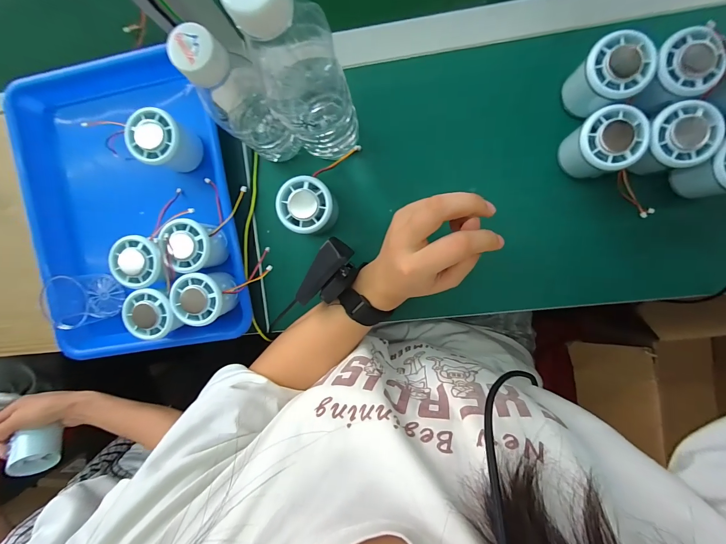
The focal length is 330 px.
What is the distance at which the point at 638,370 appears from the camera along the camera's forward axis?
45.5 centimetres

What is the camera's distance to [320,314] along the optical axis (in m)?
0.34

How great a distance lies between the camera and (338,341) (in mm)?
340

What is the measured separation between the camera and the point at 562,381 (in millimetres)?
546

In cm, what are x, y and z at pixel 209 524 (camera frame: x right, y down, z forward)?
(-9.4, 15.4, 19.9)

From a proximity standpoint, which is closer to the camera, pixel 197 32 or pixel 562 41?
pixel 197 32

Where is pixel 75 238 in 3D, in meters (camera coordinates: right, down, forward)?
(-0.371, -0.043, 0.422)

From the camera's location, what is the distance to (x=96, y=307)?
0.40 meters

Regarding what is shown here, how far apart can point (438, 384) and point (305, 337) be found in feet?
0.47

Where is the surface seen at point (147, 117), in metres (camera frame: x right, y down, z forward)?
(-0.222, -0.159, 0.336)

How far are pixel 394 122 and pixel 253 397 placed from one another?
33.8cm

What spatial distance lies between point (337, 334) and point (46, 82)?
0.47 meters

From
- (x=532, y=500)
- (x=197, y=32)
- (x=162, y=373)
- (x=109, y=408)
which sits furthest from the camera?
(x=162, y=373)

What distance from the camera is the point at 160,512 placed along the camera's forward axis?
8.13 inches

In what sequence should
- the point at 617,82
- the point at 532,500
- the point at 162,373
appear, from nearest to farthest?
the point at 532,500
the point at 617,82
the point at 162,373

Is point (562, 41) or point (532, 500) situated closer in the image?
point (532, 500)

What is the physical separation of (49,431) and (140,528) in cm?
36.9

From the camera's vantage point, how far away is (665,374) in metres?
0.44

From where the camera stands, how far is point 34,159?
0.38m

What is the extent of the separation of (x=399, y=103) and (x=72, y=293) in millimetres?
453

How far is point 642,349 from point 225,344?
34.68 inches

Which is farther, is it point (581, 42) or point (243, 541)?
point (581, 42)

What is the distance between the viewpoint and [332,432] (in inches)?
9.75
